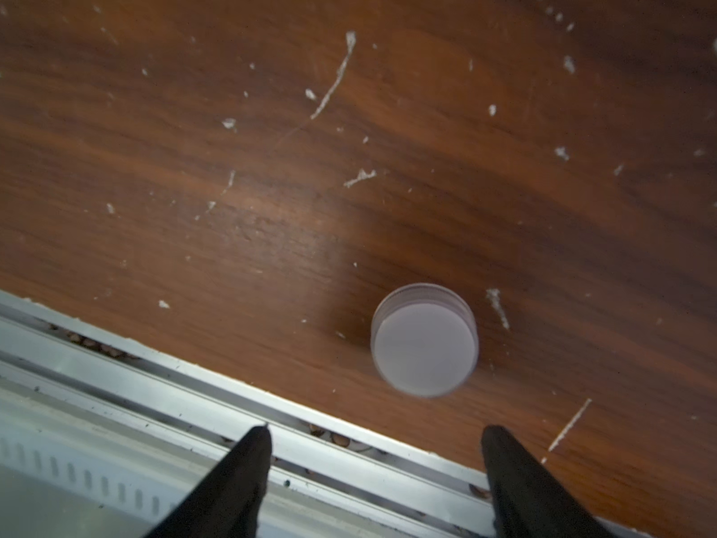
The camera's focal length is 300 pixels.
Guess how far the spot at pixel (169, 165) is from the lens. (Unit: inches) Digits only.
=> 5
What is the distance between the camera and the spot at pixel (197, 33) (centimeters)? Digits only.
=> 10
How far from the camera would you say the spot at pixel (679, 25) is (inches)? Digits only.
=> 3
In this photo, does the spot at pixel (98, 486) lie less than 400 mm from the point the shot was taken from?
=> Yes
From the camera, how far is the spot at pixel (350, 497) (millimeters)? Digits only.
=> 162
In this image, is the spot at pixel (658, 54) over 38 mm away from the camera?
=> Yes
